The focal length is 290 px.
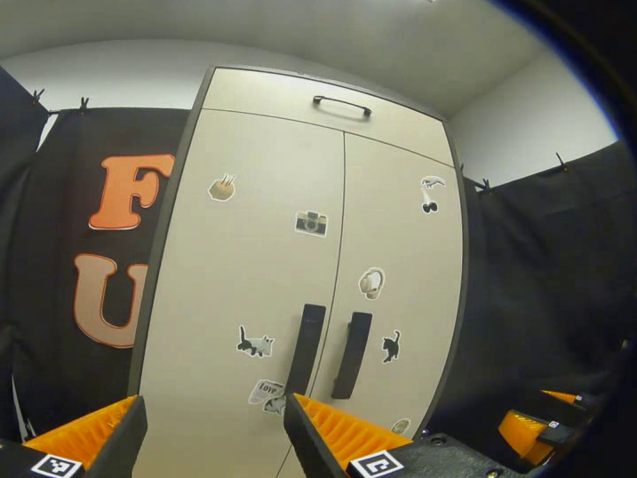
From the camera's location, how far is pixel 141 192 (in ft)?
2.663

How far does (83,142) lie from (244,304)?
1029mm

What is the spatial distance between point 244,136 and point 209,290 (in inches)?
11.27

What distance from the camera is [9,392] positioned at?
37.5cm

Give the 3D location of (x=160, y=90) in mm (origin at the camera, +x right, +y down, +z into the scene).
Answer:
(-673, -852, 1048)

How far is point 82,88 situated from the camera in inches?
34.30

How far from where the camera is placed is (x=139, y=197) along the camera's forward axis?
803 millimetres

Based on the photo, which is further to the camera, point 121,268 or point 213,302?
point 121,268

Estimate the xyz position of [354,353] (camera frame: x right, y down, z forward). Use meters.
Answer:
(0.060, 0.177, 0.373)

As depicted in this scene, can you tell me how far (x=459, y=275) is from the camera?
20.32 inches

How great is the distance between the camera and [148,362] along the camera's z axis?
0.304 metres

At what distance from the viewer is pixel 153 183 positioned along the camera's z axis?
2.743 feet

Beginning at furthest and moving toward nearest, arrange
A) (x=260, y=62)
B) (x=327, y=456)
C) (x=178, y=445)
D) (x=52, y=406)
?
(x=260, y=62) → (x=52, y=406) → (x=178, y=445) → (x=327, y=456)

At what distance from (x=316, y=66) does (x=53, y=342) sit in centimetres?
205.4

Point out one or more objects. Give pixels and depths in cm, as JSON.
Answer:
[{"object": "pale grey cabinet", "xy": [290, 293], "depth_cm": 39.4}]

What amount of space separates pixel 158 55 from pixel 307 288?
164.3cm

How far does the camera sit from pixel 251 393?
0.345 metres

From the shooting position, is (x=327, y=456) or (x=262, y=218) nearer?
(x=327, y=456)
